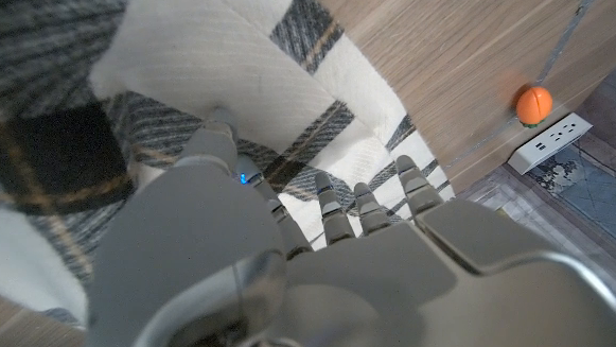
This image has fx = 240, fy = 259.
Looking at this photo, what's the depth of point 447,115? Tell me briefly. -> In camera coordinates, point 447,115 has a depth of 205 mm.
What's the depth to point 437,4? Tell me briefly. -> The distance between the lens and point 437,4 is 128 mm.
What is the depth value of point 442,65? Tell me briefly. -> Point 442,65 sits 161 mm from the camera.
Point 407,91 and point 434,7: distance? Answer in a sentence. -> In the real scene, point 407,91 and point 434,7 are separated by 47 mm, point to point.
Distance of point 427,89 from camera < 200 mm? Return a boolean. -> True
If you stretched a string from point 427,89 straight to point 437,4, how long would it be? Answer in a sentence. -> Measured point to point, point 427,89 and point 437,4 are 54 mm apart.
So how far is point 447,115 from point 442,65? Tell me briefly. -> Between point 447,115 and point 442,65, the distance is 57 mm.
